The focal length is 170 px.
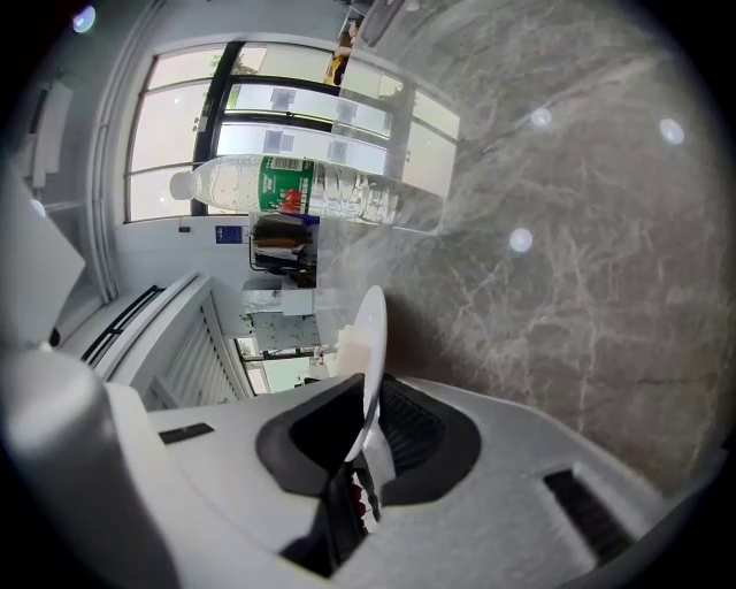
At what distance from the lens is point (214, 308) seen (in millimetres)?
2718

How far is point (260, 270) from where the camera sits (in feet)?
9.018

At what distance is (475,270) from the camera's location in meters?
0.086

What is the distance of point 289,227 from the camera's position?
2493mm

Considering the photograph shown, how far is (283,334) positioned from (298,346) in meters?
0.465

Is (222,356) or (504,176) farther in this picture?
(222,356)

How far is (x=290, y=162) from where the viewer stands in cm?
14.9

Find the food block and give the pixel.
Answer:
(353,342)

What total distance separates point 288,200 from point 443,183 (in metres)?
0.153

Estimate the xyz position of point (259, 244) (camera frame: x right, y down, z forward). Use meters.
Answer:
(-1.668, -0.682, 2.316)

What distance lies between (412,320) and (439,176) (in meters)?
0.109

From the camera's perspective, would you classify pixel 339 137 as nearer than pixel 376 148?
No

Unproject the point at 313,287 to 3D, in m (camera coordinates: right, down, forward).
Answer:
(-0.984, -0.045, 2.932)

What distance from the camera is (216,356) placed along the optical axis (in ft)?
9.694

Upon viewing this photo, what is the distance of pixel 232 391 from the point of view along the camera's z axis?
3.438 m

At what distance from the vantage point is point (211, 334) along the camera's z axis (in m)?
2.797

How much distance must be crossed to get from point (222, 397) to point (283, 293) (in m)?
2.997
